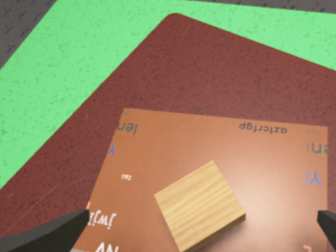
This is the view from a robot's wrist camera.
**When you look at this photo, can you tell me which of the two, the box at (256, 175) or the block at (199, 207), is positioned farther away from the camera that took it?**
The box

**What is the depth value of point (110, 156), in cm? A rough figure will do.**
20cm

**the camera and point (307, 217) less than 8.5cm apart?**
No

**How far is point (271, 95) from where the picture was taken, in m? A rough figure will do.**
0.23m

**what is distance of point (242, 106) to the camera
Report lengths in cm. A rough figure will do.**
24cm

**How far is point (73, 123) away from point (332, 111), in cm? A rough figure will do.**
28cm

